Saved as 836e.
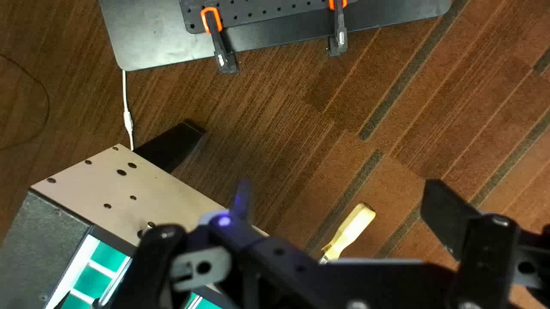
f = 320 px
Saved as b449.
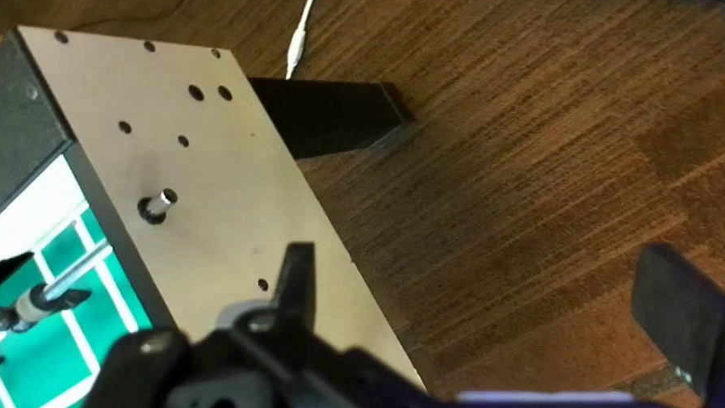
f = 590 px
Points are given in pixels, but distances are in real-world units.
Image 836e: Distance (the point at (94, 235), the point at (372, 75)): 1.04m
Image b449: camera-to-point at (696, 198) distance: 1.01m
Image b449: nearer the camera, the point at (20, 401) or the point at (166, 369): the point at (166, 369)
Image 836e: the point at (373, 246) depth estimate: 1.39m
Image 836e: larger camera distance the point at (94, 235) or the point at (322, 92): the point at (322, 92)
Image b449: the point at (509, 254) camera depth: 1.16m
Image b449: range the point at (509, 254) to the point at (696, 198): 0.34m
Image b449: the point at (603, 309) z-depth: 1.11m
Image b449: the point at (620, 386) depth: 1.11m
